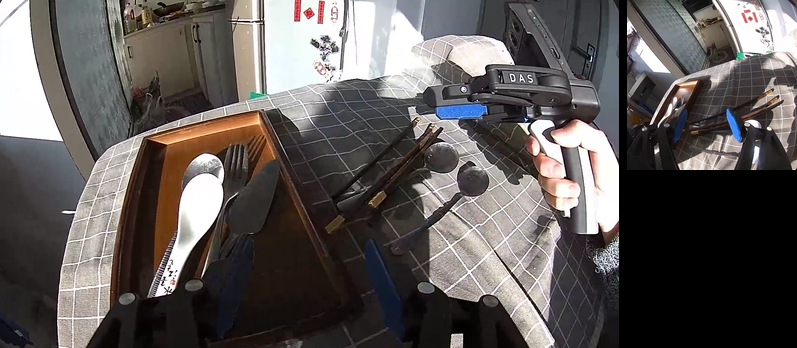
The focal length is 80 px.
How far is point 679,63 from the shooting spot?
880mm

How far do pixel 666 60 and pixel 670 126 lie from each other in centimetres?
76.8

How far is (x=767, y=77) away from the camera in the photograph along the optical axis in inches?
7.79

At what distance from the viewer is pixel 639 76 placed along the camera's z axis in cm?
65.8

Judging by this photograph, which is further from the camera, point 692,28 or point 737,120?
point 692,28

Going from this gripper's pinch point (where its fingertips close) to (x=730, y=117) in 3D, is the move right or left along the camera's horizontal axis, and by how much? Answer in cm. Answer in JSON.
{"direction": "right", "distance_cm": 3.3}

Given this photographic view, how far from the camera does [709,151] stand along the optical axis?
0.138 m

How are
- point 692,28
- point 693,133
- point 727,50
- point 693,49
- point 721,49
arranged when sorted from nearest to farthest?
1. point 693,133
2. point 693,49
3. point 692,28
4. point 727,50
5. point 721,49

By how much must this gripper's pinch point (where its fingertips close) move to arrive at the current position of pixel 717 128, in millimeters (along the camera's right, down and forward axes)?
(22, 58, 39)

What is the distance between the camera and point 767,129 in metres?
0.061

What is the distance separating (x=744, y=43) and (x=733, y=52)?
51.3 cm

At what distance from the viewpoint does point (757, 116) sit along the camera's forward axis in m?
0.151

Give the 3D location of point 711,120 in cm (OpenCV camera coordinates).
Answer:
(-0.1, 9.5, 19.8)

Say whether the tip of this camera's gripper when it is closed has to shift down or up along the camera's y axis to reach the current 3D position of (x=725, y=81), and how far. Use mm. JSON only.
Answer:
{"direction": "up", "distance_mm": 54}

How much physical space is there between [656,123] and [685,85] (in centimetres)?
23.5

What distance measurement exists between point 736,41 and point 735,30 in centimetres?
10.4

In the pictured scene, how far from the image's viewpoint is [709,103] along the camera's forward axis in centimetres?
24.4

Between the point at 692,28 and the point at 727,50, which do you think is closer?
the point at 692,28

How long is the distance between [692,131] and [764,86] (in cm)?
23.4

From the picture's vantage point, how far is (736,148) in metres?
0.121

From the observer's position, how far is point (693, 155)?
0.463 ft

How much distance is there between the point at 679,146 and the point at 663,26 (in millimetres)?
1224

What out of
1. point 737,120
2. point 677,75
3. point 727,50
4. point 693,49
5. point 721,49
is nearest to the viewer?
point 737,120

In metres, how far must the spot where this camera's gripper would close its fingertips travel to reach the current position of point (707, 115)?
0.099

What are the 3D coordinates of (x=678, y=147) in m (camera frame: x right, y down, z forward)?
(-0.096, 0.187, 0.170)

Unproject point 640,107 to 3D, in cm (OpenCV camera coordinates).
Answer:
(-109.3, 33.8, 82.0)

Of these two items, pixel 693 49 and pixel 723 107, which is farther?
pixel 693 49
